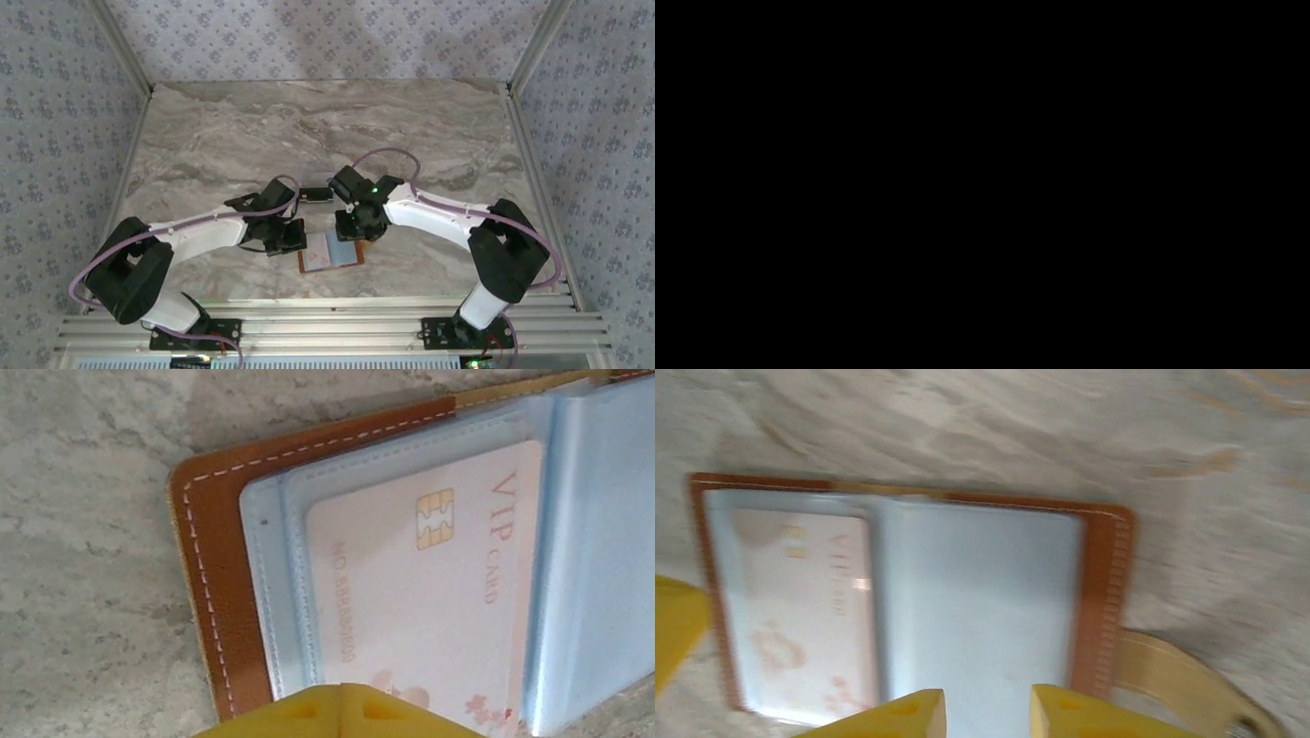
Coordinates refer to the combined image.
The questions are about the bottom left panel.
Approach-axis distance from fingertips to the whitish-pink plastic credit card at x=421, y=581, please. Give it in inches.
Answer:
0.9
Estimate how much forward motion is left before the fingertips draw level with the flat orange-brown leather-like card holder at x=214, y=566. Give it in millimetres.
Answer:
9
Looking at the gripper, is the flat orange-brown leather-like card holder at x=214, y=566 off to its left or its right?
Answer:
left
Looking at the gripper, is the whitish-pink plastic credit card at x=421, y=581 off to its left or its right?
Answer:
right
